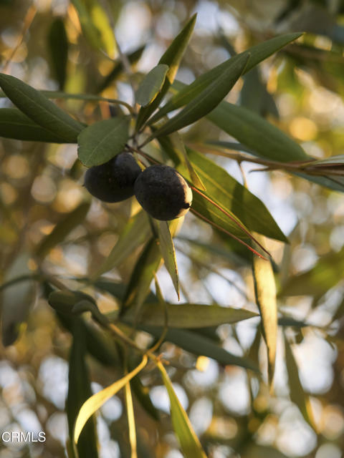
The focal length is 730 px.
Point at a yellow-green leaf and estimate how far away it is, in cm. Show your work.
Position in the image: (266, 305)
Edge pixels: (259, 235), (271, 384)
Size in the image = √((271 − 259)² + (384 − 235)²) = 149 px
Physical size ≈ 5.6 cm
Depth = focal length × physical size ÷ size in the image = 730 × 5.6 ÷ 149 = 27.4 cm
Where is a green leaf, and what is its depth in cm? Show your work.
Position in the image: (220, 69)
Edge pixels: (150, 122), (300, 33)
Size in the image = √((300 − 150)² + (122 − 33)²) = 174 px
Physical size ≈ 5.9 cm
Depth = focal length × physical size ÷ size in the image = 730 × 5.9 ÷ 174 = 24.8 cm
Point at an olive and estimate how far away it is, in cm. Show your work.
Position in the image: (163, 192)
Edge pixels: (140, 173), (185, 212)
Size in the image = √((185 − 140)² + (212 − 173)²) = 60 px
Physical size ≈ 1.8 cm
Depth = focal length × physical size ÷ size in the image = 730 × 1.8 ÷ 60 = 21.9 cm
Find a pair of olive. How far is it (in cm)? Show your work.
Position in the image: (140, 184)
Edge pixels: (86, 172), (190, 200)
Size in the image = √((190 − 86)² + (200 − 172)²) = 108 px
Physical size ≈ 3.4 cm
Depth = focal length × physical size ÷ size in the image = 730 × 3.4 ÷ 108 = 23.0 cm
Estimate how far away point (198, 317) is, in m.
0.292
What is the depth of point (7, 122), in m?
0.242
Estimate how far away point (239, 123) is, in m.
0.292
